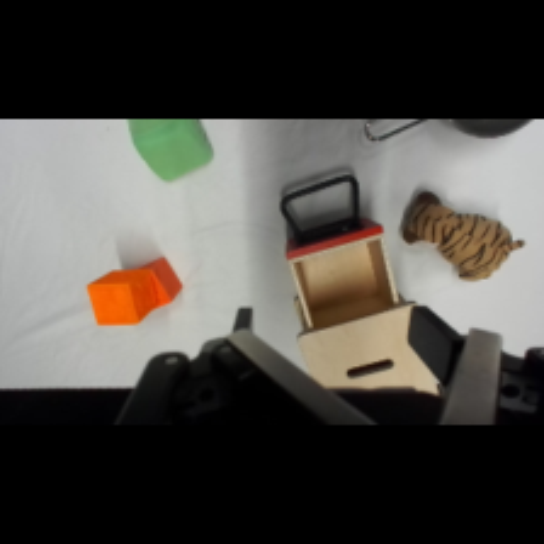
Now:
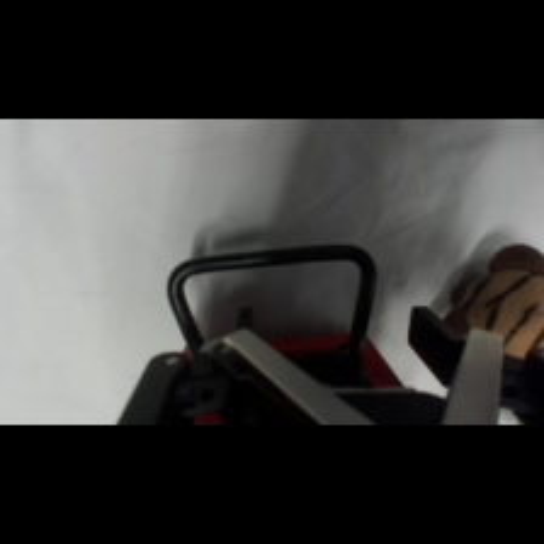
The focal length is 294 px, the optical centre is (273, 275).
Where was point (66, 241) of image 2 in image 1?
[238, 242]
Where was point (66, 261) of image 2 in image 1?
[239, 250]
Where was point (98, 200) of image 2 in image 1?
[246, 223]
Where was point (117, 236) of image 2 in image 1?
[256, 235]
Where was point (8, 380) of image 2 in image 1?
[224, 305]
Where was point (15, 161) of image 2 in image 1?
[216, 217]
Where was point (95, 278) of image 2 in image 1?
[251, 253]
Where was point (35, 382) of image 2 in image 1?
[235, 304]
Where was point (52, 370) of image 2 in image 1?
[240, 297]
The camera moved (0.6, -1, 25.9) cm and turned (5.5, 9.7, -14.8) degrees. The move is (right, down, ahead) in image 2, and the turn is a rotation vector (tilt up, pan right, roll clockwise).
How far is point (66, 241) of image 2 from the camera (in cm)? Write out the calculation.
Match in image 1: (238, 242)
Lens distortion: small
With the camera's turn undone = (238, 242) rotated by (-5.5, -9.7, 14.8) degrees = (193, 255)
Disparity in x = 193 - 66 = 127 px
Pixels from centre = 193 - 273 = -80 px
Depth = (focal length × move right - pixels from centre × move ahead) / disparity = (294 × 0.6 - (-80) × 25.9) / 127 = (176.4 - (-2072)) / 127 = 2248.4 / 127 = 17.7 cm
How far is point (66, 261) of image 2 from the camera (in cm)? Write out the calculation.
Match in image 1: (239, 250)
Lens distortion: small
With the camera's turn undone = (239, 250) rotated by (-5.5, -9.7, 14.8) degrees = (192, 263)
Disparity in x = 192 - 66 = 126 px
Pixels from centre = 192 - 273 = -81 px
Depth = (focal length × move right - pixels from centre × move ahead) / disparity = (294 × 0.6 - (-81) × 25.9) / 126 = (176.4 - (-2097.9)) / 126 = 2274.3 / 126 = 18.1 cm
